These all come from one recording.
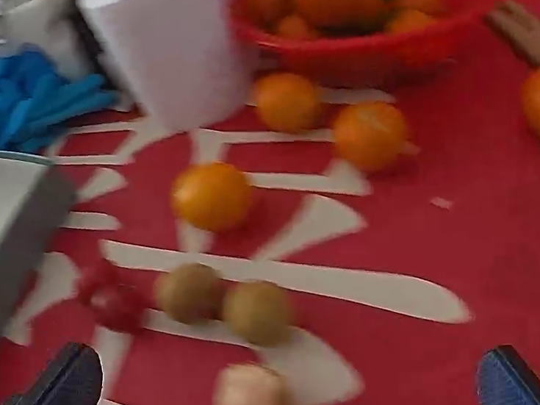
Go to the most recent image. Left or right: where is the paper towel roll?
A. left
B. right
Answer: A.
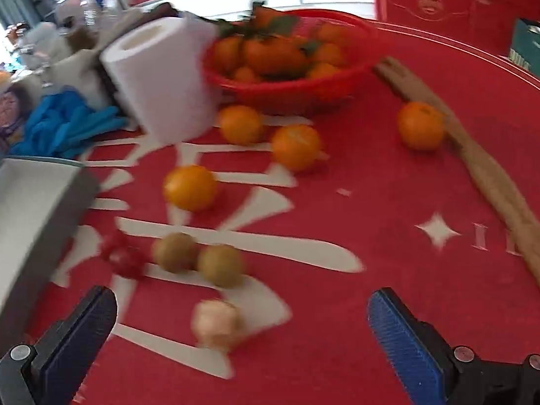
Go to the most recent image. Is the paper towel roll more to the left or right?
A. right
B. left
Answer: B.
